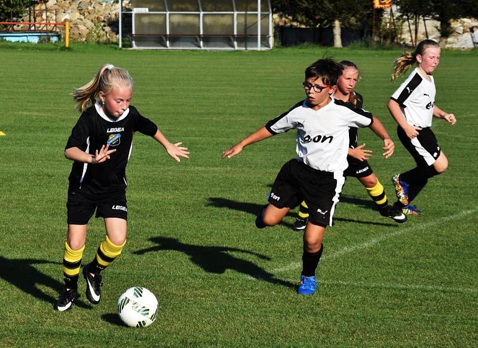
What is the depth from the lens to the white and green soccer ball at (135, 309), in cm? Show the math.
Opposite edges: (116, 307), (158, 307)
Real size parallel to the image plane ≈ 30.2 cm
Size in pixels = 158 − 116 = 42 px
Focal length ≈ 1570 px
Depth = focal length × real size / size in pixels = 1570 × 30.2 / 42 = 1128.9 cm
